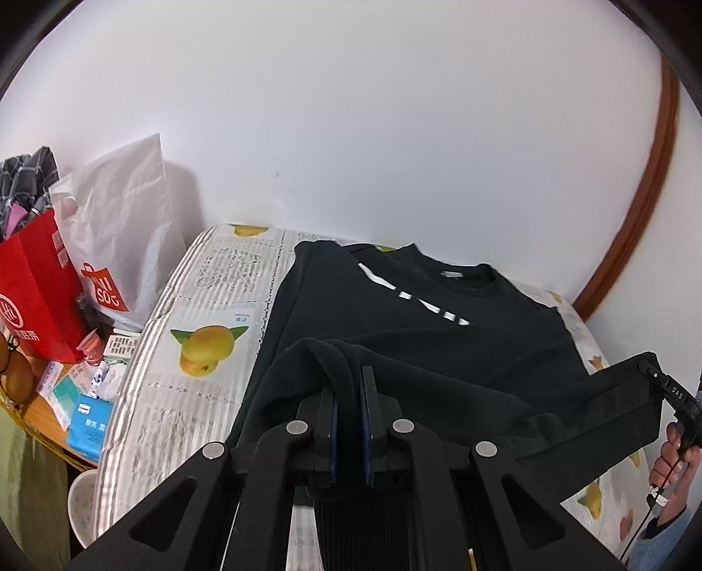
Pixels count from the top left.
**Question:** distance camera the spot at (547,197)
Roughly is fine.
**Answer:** roughly 41 cm

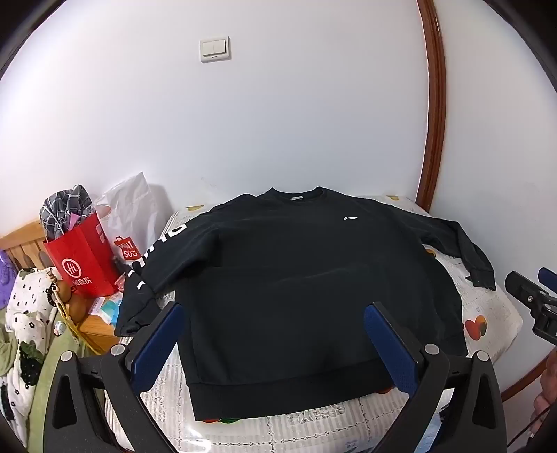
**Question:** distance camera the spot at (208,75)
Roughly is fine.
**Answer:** roughly 48 cm

